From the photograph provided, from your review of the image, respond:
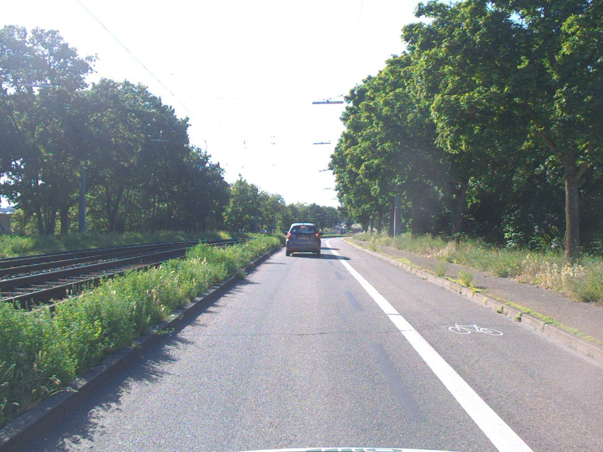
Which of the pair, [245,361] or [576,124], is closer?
[245,361]

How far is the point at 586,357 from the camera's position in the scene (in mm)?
7501

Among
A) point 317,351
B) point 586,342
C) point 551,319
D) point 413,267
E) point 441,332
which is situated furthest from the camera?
point 413,267

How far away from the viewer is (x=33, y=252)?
22.5 metres

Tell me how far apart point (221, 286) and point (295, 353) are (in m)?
6.46

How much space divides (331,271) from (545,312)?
31.5 ft

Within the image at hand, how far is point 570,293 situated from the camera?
12234 mm

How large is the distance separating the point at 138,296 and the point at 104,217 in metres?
69.3

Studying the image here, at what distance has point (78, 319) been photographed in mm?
6541

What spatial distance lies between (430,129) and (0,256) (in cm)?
1677

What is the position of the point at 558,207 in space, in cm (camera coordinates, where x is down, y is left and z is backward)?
(-81, -1168, -2724)

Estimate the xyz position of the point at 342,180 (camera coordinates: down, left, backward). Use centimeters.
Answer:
(-445, -421, -6203)

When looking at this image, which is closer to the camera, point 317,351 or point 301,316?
point 317,351

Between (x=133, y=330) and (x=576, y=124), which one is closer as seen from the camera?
(x=133, y=330)

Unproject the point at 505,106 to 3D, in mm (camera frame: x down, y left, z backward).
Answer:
(-3118, -5571, -16464)

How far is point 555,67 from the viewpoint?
12.6 meters

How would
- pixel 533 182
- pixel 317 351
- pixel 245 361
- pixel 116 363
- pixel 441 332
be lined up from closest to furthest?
pixel 116 363 → pixel 245 361 → pixel 317 351 → pixel 441 332 → pixel 533 182

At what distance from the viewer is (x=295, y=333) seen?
27.7ft

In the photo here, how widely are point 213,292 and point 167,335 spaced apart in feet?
13.3

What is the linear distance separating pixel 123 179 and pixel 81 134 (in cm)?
1973

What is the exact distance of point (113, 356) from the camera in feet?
20.8

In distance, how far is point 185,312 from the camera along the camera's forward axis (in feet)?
30.9

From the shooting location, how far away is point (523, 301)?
11429mm
